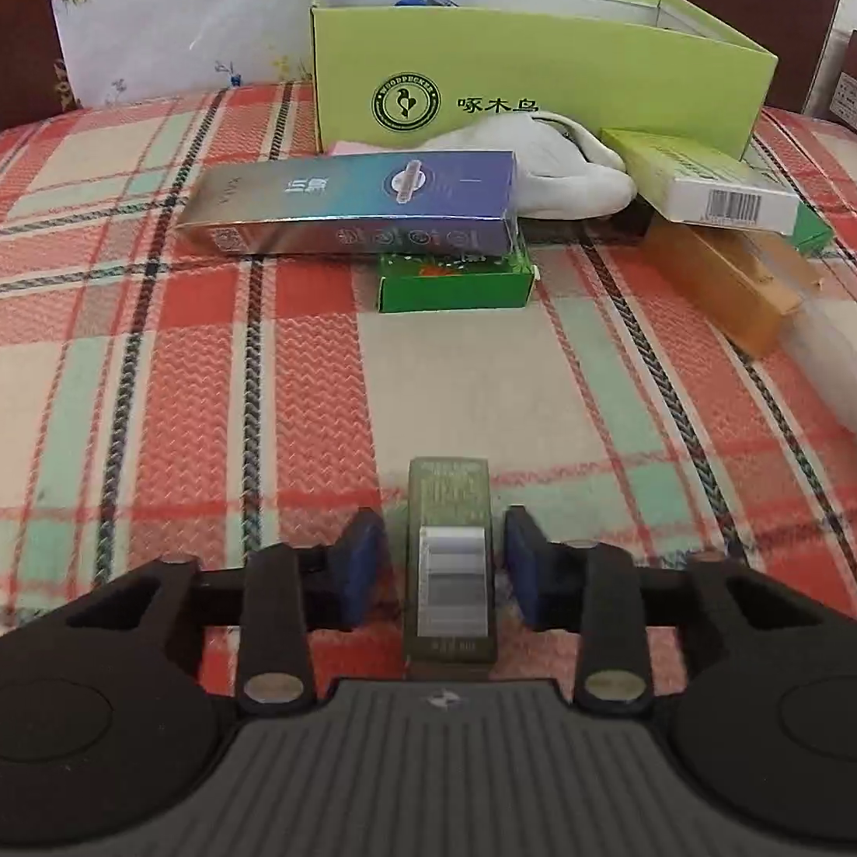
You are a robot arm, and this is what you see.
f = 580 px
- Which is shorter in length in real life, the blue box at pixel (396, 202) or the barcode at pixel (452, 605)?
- The barcode
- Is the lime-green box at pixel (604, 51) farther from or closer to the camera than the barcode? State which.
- Farther
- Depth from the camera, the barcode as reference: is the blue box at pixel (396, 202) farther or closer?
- Farther
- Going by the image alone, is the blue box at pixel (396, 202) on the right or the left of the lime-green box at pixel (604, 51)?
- Left
